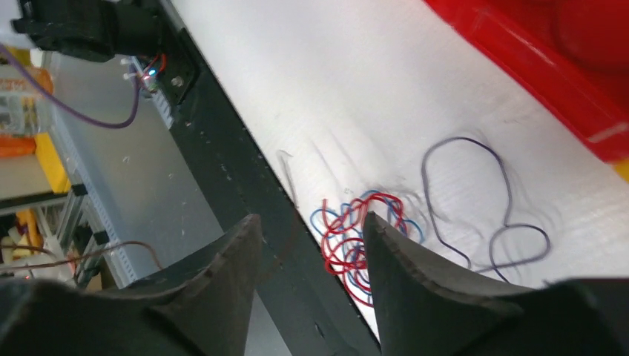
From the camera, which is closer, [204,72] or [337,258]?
[337,258]

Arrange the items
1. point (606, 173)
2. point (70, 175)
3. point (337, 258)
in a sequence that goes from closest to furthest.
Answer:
1. point (606, 173)
2. point (337, 258)
3. point (70, 175)

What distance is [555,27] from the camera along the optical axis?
0.624 ft

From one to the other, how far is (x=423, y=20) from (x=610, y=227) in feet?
0.606

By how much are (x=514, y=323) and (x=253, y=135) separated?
0.346 m

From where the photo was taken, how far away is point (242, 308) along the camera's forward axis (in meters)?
0.103

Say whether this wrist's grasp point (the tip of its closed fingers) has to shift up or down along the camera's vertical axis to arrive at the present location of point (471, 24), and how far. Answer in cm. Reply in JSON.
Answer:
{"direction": "up", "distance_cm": 10.9}

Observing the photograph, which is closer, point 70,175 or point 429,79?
point 429,79

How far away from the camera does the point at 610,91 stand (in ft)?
0.523

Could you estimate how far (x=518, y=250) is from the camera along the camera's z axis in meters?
0.229

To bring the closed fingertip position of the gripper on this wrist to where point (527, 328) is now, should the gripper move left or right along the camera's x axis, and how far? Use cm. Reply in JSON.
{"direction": "right", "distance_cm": 2.7}

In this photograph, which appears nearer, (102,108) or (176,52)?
(176,52)

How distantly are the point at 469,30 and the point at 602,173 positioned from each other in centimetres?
11.9

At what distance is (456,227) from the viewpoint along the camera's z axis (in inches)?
9.90

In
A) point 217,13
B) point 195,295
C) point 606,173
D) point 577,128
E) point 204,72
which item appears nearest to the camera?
point 195,295

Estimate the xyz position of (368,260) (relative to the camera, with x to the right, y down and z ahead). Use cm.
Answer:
(2.1, 3.1, 12.6)

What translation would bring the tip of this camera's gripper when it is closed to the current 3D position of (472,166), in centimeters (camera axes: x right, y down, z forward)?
(11.8, -2.8, 8.7)

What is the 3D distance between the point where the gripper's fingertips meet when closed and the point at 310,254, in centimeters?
21.0

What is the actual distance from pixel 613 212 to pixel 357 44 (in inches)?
8.45

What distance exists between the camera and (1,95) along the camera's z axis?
26.91 inches

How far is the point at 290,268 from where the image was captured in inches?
14.64

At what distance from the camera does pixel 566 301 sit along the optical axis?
32 mm

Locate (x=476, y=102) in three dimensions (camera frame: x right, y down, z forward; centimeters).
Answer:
(11.5, -5.6, 22.7)

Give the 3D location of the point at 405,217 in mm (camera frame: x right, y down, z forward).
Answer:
(78, 32, 276)

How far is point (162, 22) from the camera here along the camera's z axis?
41.8 centimetres

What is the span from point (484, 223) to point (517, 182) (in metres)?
0.038

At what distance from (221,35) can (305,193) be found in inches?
8.16
